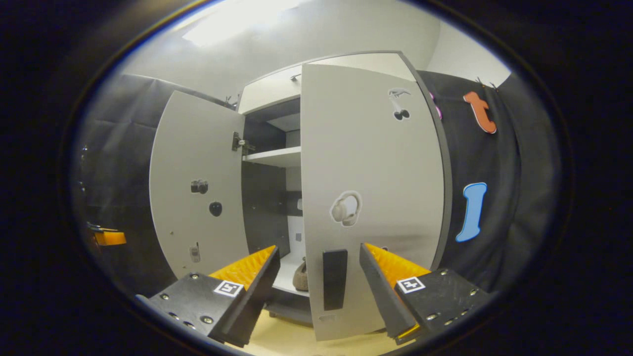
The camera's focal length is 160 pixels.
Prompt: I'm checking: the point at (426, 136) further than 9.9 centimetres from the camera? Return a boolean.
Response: True

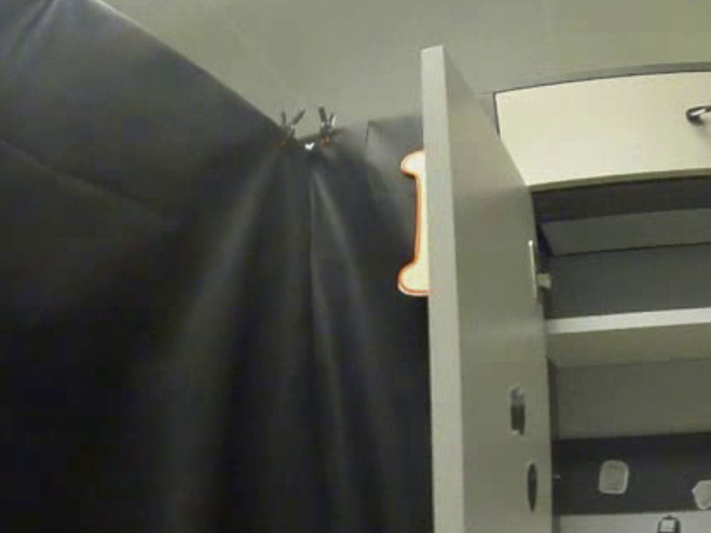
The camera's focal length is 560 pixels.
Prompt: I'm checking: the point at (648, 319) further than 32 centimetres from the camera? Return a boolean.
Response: True

